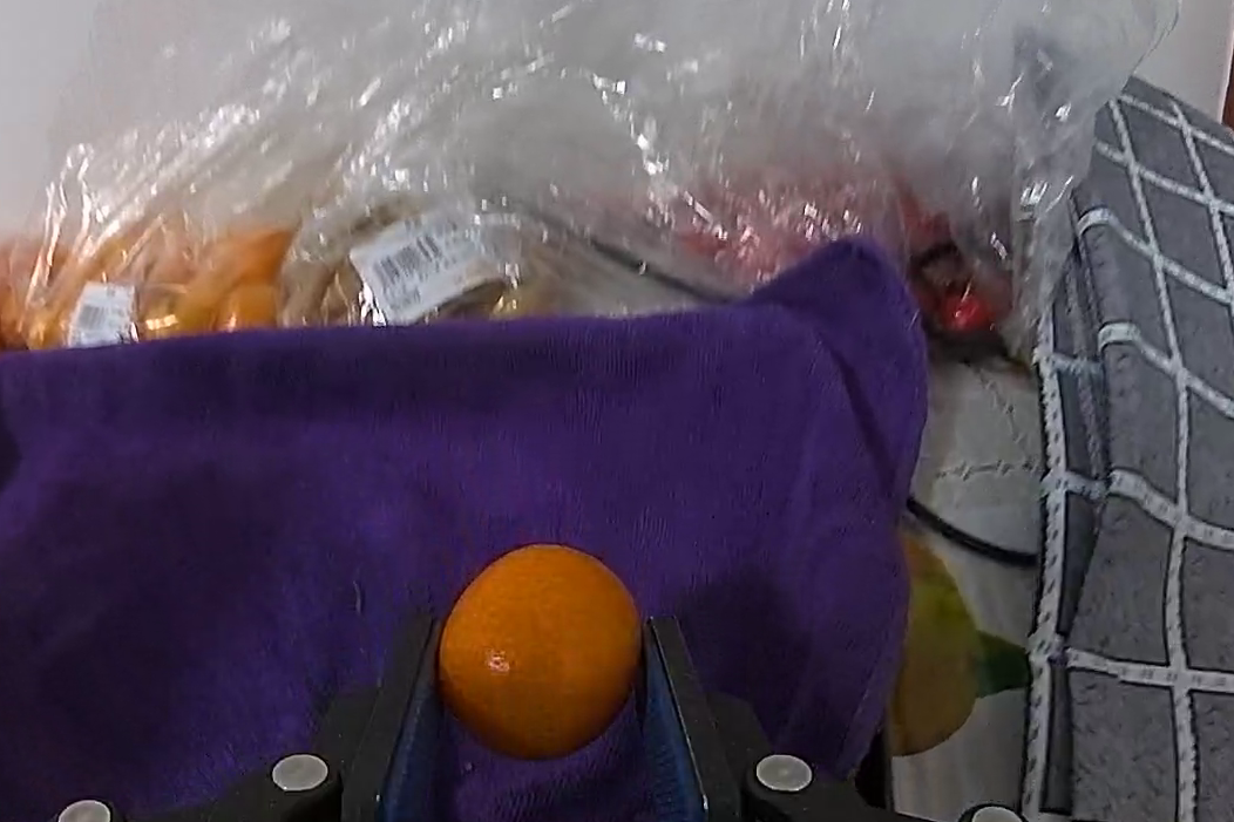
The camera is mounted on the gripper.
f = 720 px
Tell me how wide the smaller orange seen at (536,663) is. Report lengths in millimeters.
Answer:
34
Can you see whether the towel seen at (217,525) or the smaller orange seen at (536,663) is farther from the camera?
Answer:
towel
